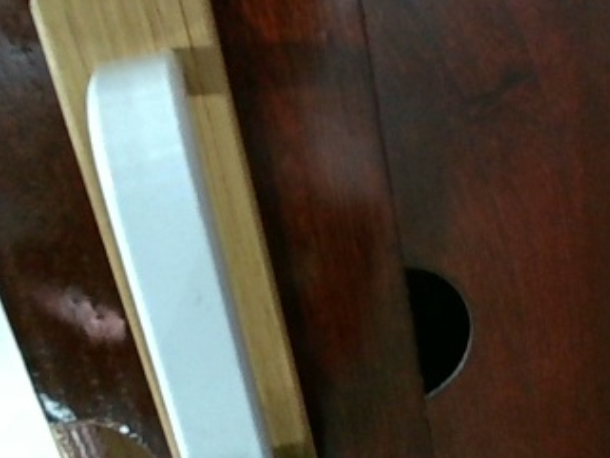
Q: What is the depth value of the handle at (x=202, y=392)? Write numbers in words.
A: Thirteen centimetres.
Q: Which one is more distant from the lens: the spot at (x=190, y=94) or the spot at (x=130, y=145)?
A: The spot at (x=190, y=94).
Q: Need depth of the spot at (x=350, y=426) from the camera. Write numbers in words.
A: Nineteen centimetres.
